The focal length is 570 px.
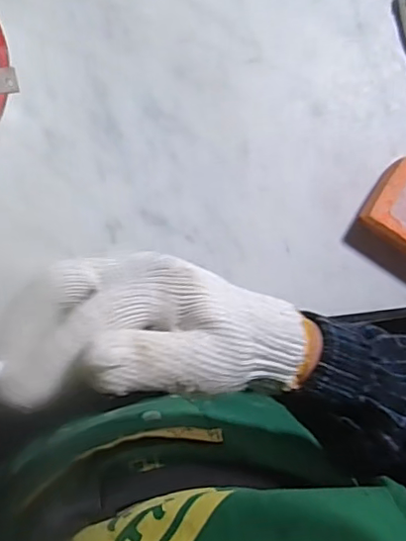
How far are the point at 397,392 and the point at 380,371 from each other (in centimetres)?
1.4

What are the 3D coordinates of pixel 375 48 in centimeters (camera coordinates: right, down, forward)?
(14.6, -18.6, 50.1)

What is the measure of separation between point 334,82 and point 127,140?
7.08 inches

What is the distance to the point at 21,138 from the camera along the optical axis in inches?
17.63

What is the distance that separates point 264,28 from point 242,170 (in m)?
0.12

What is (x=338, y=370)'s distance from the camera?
0.30m

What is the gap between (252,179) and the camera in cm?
47.4

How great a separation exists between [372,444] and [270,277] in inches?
7.55

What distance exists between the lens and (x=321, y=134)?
1.594 ft

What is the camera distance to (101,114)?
1.520 ft

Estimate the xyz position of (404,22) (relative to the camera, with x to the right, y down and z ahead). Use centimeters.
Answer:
(16.9, -20.7, 50.1)

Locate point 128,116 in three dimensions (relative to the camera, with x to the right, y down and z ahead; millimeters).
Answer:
(-60, -122, 466)

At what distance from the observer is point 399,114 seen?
499 mm

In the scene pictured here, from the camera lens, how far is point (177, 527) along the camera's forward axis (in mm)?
267

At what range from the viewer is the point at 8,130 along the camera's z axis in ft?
1.47

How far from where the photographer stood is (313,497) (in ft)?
0.83

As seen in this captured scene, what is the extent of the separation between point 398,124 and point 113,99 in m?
0.24

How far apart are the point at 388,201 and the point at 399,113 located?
9.0 centimetres
